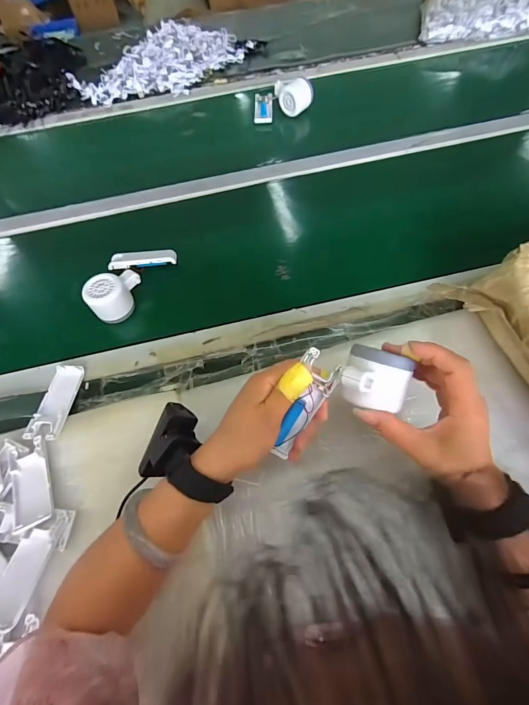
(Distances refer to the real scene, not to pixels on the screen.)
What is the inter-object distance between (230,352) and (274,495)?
0.196 metres

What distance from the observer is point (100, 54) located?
36.92 inches

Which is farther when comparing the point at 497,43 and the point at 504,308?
the point at 497,43

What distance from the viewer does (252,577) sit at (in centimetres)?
35.5

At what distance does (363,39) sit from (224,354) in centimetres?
113.2

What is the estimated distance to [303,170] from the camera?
70.1 centimetres

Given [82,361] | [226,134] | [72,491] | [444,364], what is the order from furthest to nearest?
1. [226,134]
2. [82,361]
3. [72,491]
4. [444,364]

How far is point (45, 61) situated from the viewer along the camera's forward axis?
0.880 m

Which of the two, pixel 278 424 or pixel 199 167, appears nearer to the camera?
pixel 278 424

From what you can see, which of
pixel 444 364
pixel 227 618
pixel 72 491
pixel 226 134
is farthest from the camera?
pixel 226 134

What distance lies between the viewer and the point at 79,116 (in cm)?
79.9

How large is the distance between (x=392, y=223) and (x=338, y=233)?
11.1 centimetres

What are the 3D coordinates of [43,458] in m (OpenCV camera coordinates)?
(-0.265, 0.127, 0.403)

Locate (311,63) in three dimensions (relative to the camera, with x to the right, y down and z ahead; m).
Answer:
(0.117, -0.719, 0.838)

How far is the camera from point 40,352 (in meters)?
0.578

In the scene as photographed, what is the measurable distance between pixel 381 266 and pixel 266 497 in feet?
1.844

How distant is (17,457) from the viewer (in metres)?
0.402

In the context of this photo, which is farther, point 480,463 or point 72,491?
point 72,491

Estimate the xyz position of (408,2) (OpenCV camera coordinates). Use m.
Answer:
(0.409, -0.996, 0.958)

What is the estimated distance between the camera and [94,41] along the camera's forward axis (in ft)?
3.105

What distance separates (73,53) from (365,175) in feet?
2.948

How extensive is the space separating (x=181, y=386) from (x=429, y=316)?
0.358 m

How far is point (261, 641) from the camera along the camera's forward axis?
0.334m
